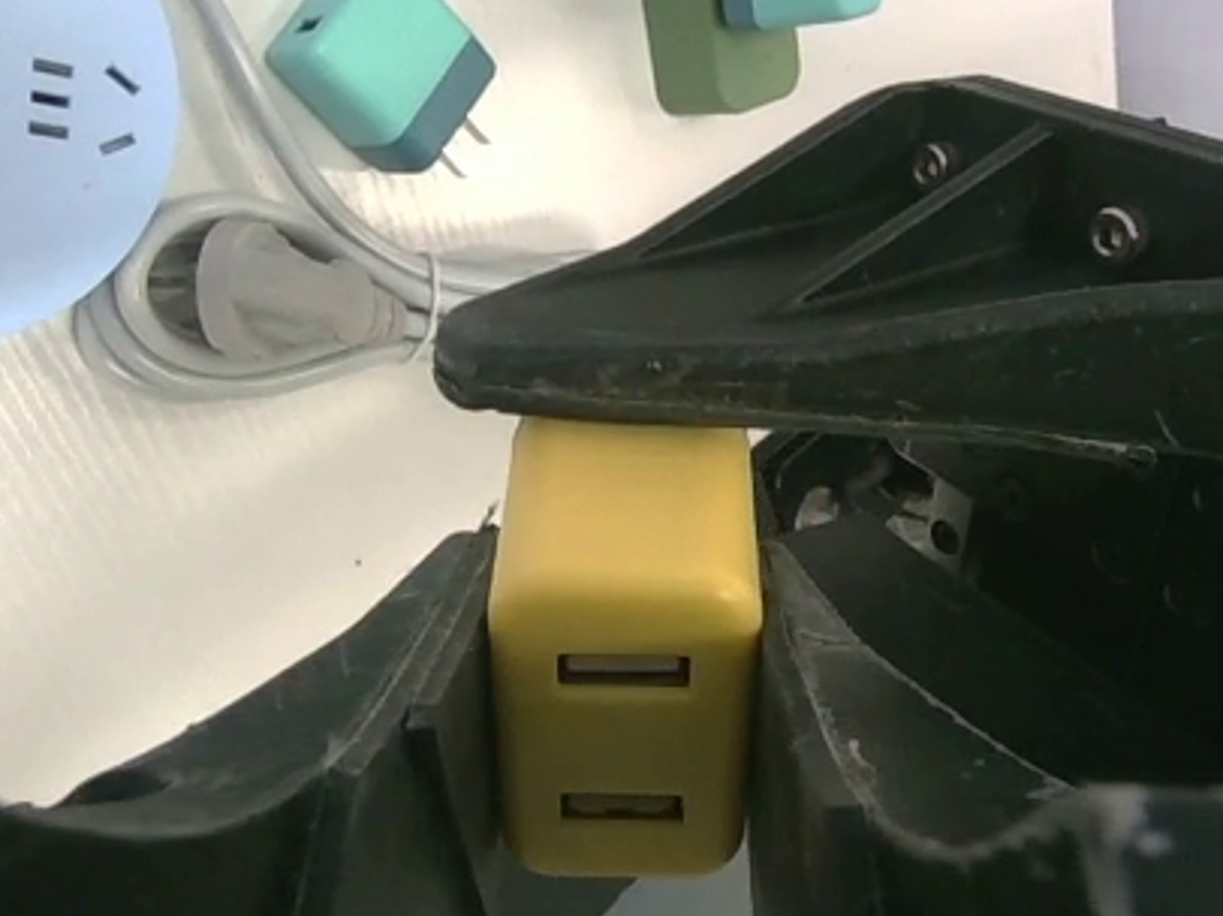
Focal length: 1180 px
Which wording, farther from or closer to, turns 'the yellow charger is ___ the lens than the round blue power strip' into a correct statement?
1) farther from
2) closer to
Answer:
2
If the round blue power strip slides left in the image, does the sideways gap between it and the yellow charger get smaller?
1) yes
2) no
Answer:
2
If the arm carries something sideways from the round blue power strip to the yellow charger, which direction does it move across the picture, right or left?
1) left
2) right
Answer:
2
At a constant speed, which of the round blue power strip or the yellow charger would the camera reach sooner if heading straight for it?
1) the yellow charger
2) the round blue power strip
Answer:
1
